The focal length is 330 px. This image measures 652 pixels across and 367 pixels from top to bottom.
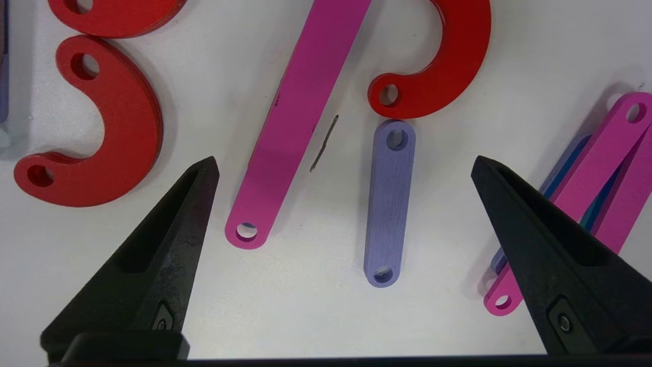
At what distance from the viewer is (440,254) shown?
0.178 m

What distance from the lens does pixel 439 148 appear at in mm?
158

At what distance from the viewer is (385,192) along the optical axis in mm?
156

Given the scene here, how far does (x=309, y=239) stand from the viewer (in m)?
0.167

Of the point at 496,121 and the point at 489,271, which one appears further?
the point at 489,271

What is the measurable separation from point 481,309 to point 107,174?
0.210 m

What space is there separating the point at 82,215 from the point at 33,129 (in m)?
0.041

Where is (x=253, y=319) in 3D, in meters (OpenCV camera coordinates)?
(-0.038, 0.076, 0.179)

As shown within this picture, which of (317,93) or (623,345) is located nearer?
(623,345)

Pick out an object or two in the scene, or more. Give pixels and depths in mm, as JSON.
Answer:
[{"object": "purple strip", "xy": [389, 202], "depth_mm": 158}]

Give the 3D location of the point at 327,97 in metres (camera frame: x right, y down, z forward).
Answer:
(0.002, -0.034, 0.135)

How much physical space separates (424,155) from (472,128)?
0.085 feet

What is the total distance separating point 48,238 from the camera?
0.151 metres

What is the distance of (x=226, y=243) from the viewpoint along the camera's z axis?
162mm

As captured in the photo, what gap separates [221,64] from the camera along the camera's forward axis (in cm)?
13.5

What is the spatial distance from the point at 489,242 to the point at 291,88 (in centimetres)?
13.5

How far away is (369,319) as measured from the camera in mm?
188

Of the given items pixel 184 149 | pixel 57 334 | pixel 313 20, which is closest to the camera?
pixel 57 334
